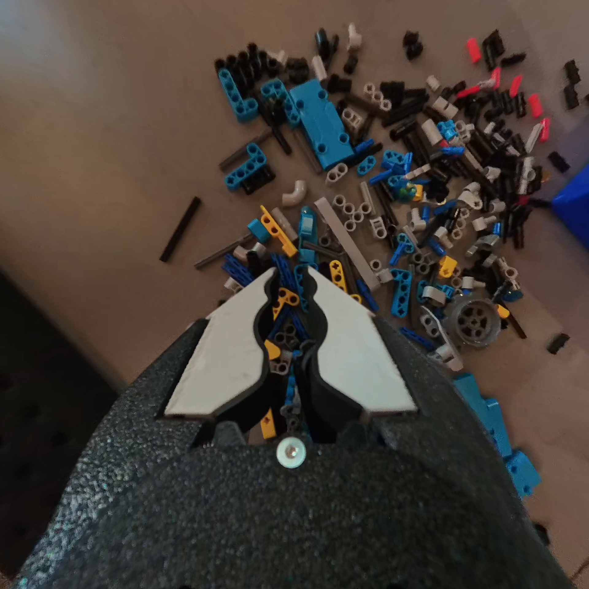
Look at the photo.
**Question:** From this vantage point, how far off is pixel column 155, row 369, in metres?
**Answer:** 0.074m or so.

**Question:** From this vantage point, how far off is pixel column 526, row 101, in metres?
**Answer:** 0.182m or so.

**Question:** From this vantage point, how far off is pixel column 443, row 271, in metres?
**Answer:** 0.169m or so.

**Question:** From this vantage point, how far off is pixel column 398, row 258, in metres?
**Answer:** 0.168m or so.

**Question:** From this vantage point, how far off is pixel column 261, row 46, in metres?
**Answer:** 0.170m or so.

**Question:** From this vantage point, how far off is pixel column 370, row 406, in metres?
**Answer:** 0.064m or so.

